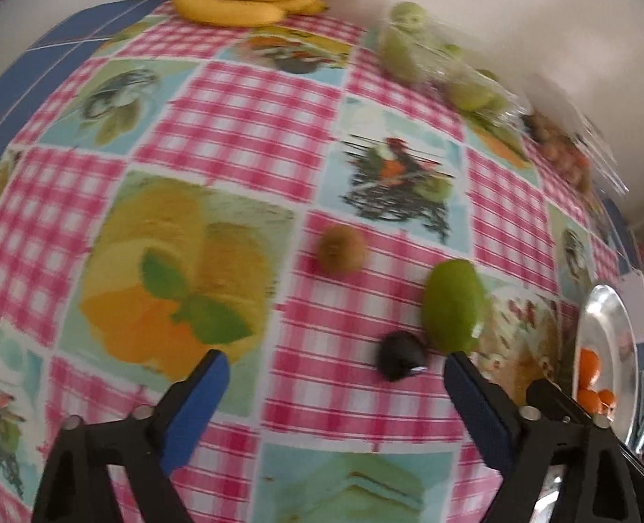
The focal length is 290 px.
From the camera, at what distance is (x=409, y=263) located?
168 millimetres

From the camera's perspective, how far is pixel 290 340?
0.444ft

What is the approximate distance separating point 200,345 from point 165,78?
0.691 feet

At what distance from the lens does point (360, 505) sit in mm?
109

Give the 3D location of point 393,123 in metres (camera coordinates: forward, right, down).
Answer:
(0.211, 0.057, -0.114)

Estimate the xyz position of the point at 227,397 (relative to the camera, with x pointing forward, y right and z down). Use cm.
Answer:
(11.8, -4.4, 6.3)

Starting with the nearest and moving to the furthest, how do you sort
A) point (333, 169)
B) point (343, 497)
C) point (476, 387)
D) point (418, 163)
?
point (476, 387)
point (343, 497)
point (333, 169)
point (418, 163)

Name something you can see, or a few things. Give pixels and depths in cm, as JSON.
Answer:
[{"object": "plum", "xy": [399, 355], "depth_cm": 12.7}]

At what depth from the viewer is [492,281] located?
0.182m

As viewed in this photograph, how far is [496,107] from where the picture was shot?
22.8 cm

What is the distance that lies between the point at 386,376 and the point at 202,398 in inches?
3.38

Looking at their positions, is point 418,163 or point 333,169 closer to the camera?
point 333,169

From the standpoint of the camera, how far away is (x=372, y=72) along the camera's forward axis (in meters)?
0.237

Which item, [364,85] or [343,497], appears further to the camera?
[364,85]

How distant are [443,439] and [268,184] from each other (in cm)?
18.2

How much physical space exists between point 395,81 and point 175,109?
0.675ft

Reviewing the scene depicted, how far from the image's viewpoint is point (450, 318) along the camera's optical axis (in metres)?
0.132

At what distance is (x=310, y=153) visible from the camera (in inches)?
7.02
